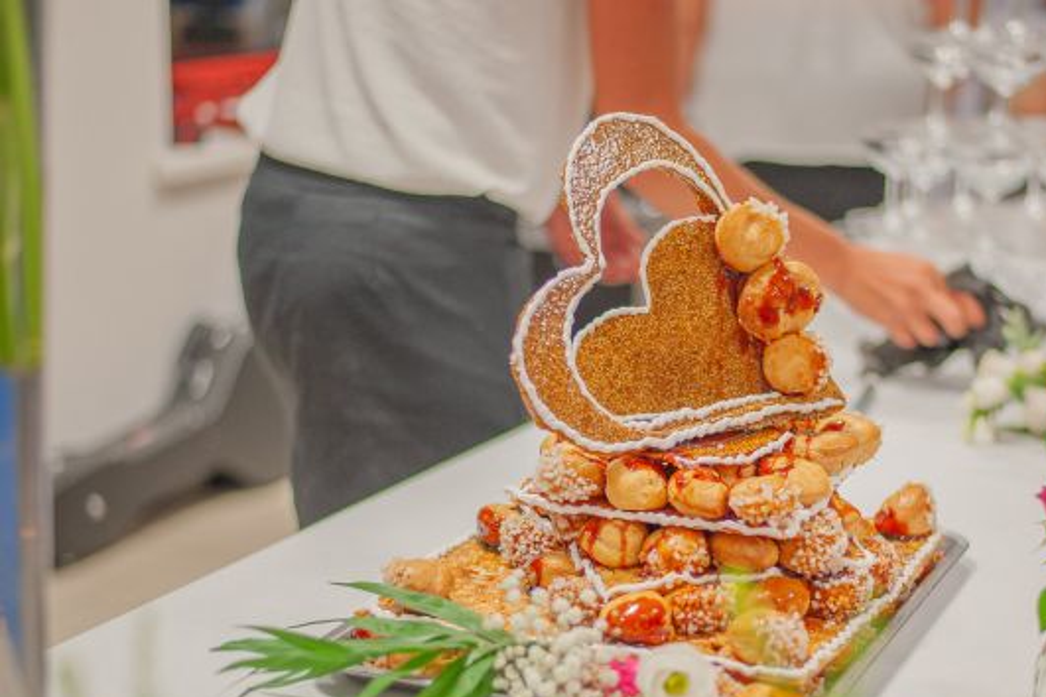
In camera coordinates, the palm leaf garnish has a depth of 1.94 m.
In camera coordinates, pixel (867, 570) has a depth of 2.09 m.
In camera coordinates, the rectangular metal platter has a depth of 1.97 m.
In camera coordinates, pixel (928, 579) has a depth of 2.20 m.
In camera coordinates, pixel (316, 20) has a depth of 2.71 m.
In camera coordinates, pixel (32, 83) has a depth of 1.46 m.
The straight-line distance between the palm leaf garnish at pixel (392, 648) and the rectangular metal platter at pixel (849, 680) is 0.30 m.
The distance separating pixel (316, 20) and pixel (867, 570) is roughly 0.91 m.
